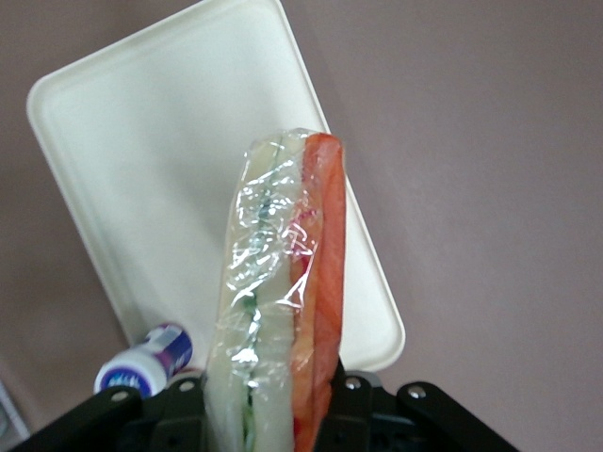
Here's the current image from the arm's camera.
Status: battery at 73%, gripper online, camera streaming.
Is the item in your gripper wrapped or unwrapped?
It is wrapped in clear plastic.
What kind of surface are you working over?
It's a plain, smooth, greyish-brown surface.
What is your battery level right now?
73%
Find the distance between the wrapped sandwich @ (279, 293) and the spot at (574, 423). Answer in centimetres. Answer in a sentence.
They're about 40.8 cm apart.
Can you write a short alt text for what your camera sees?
A robot gripper holds a plastic-wrapped, sandwich-like item above a white rectangular tray, with a small white and purple bottle nearby.
